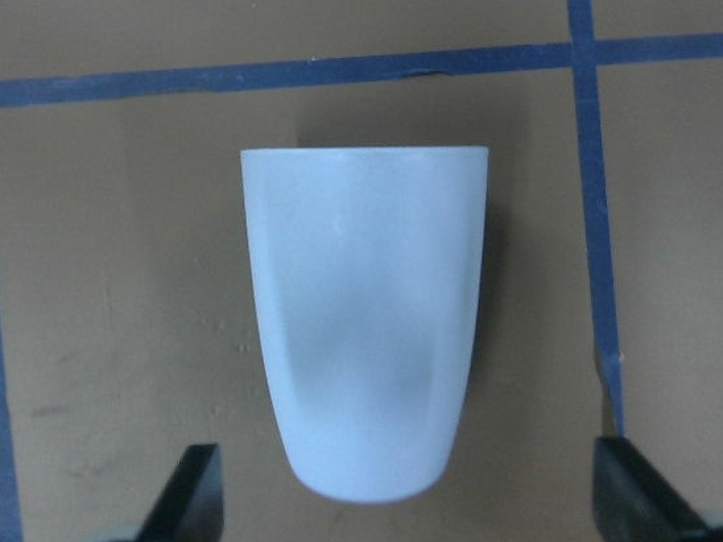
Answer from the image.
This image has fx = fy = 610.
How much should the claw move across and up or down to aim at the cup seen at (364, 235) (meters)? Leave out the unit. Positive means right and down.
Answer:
-0.01, -0.05
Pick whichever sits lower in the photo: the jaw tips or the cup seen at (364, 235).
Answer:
the jaw tips
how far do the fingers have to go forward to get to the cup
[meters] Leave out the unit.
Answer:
0.03
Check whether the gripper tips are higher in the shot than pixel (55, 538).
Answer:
yes
